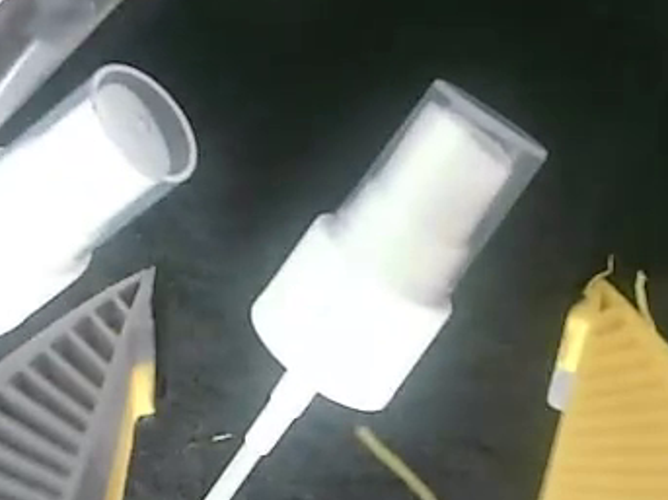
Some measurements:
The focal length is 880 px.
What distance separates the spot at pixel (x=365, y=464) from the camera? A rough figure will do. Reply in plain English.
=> The depth of the spot at pixel (x=365, y=464) is 15 centimetres.
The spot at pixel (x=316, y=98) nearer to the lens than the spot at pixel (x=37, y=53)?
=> No
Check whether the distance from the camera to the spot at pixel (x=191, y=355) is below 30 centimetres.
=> Yes
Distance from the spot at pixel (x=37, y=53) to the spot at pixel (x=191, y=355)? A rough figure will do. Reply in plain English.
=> In the real scene, the spot at pixel (x=191, y=355) and the spot at pixel (x=37, y=53) are separated by 6 centimetres, point to point.
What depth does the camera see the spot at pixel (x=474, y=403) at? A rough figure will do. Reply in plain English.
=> The depth of the spot at pixel (x=474, y=403) is 15 centimetres.
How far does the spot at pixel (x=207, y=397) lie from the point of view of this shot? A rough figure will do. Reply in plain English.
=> Relative to the camera, the spot at pixel (x=207, y=397) sits at a depth of 15 centimetres.
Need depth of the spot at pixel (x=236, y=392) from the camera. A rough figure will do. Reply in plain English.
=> In this image, the depth of the spot at pixel (x=236, y=392) is roughly 15 centimetres.
